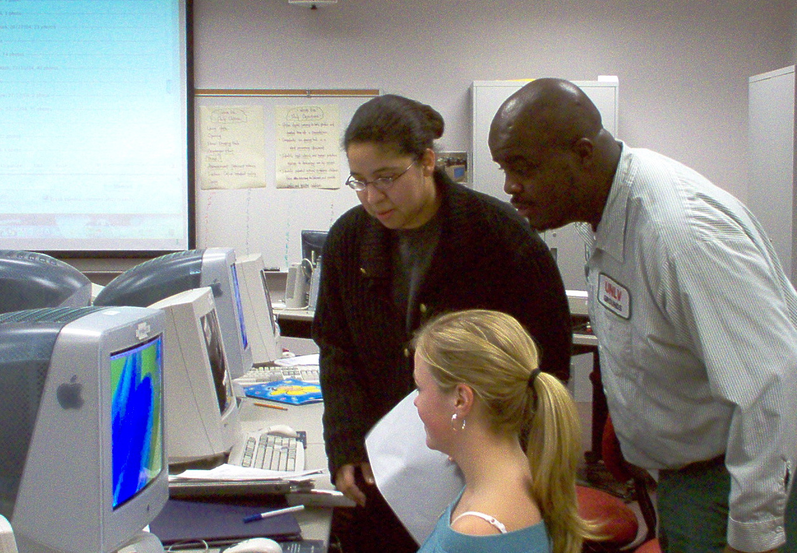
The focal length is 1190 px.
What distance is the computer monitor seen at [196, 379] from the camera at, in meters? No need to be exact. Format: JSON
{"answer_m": 2.6}
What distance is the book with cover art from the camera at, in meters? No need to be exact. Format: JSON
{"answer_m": 3.3}
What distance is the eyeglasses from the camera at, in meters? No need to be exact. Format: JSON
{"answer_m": 2.4}
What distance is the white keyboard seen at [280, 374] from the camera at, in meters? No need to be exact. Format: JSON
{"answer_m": 3.5}
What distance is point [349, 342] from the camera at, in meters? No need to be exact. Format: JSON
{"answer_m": 2.6}
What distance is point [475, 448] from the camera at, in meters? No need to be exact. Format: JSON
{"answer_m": 2.1}
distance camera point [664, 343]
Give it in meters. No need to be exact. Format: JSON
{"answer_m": 2.1}
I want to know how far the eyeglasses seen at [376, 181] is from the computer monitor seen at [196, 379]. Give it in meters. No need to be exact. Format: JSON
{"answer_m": 0.6}
